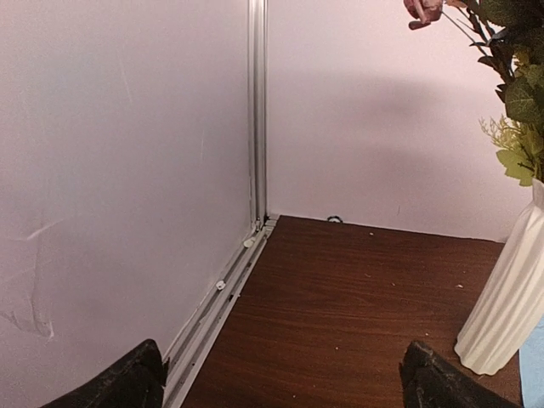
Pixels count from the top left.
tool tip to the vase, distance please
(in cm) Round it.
28 centimetres, roughly.
